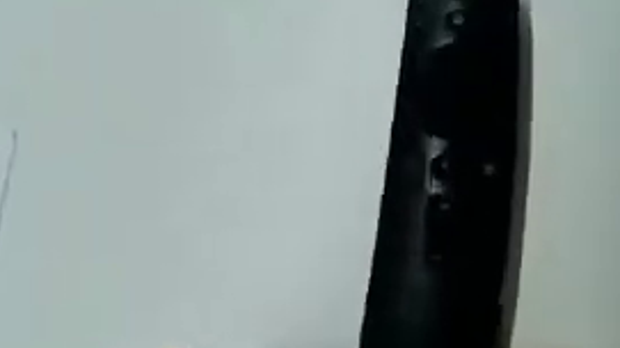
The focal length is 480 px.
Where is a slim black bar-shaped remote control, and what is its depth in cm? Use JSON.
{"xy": [431, 312], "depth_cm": 12.2}
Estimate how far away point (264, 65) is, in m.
0.187
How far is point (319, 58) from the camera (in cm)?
18.0
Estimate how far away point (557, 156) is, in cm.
14.0
